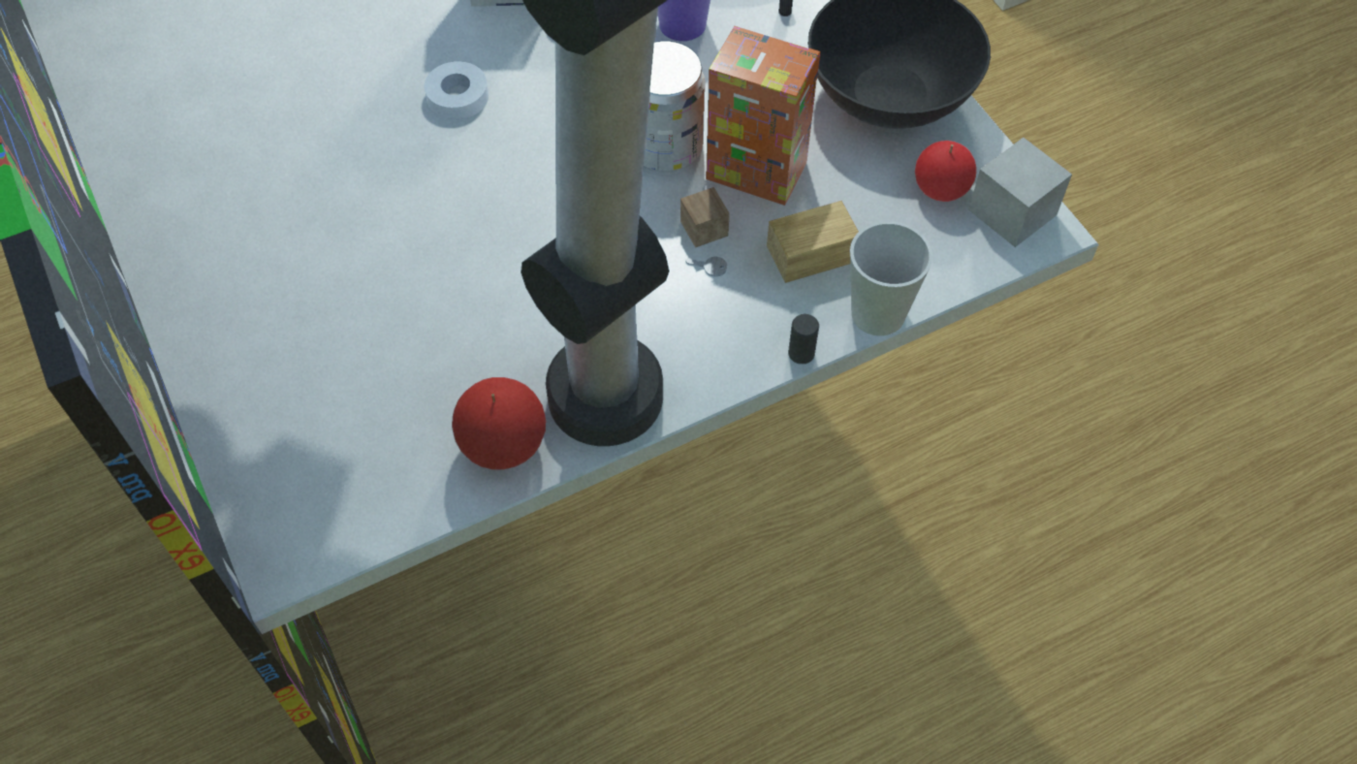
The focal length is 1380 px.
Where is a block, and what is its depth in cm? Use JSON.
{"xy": [1019, 192], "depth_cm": 134.3}
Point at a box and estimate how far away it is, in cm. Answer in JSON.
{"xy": [760, 113], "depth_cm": 131.9}
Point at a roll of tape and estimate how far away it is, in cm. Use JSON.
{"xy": [459, 102], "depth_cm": 146.5}
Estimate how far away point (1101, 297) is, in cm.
241.1
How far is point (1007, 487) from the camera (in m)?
2.212
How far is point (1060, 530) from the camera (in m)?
2.171
